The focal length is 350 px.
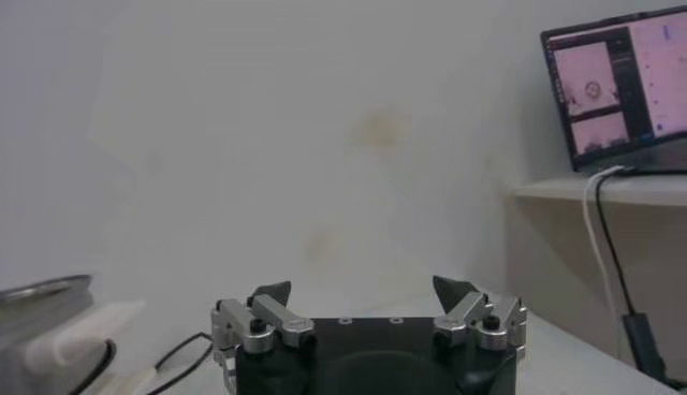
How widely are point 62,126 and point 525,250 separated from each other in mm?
871

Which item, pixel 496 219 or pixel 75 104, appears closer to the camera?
pixel 75 104

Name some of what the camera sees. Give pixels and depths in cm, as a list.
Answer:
- lit screen [617, 88]: 66.2 cm

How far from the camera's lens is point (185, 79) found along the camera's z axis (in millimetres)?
582

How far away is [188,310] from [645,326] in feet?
2.219

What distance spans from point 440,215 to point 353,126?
24.1cm

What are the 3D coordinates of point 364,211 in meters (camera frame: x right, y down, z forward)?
(0.034, 0.014, 0.660)

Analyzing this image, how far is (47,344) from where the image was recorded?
23.5cm

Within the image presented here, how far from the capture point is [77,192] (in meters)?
0.565

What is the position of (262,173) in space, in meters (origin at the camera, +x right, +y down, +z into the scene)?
(-0.146, -0.054, 0.618)

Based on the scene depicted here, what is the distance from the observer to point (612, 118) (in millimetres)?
656

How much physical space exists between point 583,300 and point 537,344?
43.9 centimetres

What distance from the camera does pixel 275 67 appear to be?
61.1 cm

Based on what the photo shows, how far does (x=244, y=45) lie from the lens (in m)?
0.599

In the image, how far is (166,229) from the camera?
0.595 meters

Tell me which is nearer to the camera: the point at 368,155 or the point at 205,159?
the point at 205,159

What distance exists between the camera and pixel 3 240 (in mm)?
557

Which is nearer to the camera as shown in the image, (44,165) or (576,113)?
(44,165)
